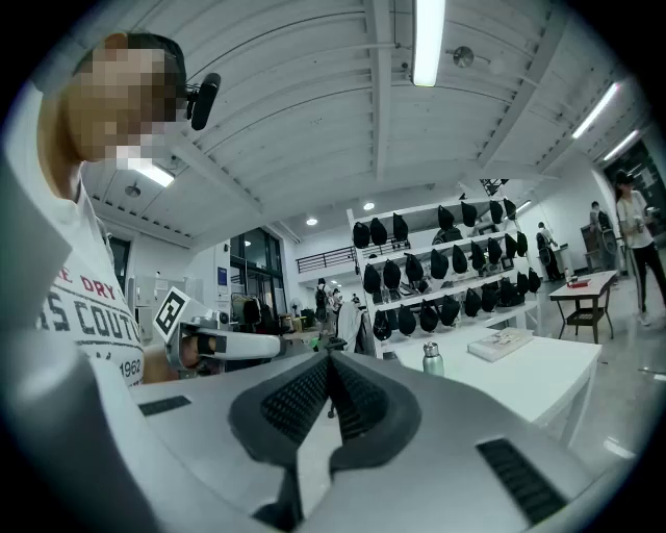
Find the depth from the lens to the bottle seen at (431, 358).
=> roughly 443 mm
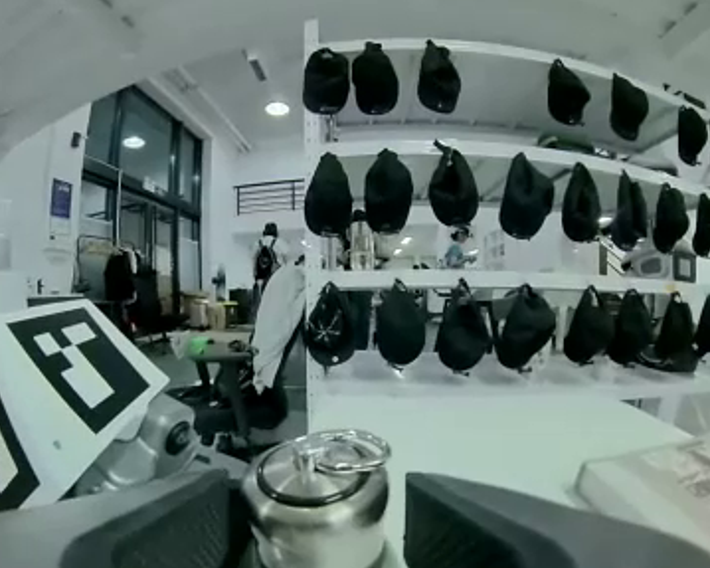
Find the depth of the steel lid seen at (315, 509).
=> roughly 84 mm
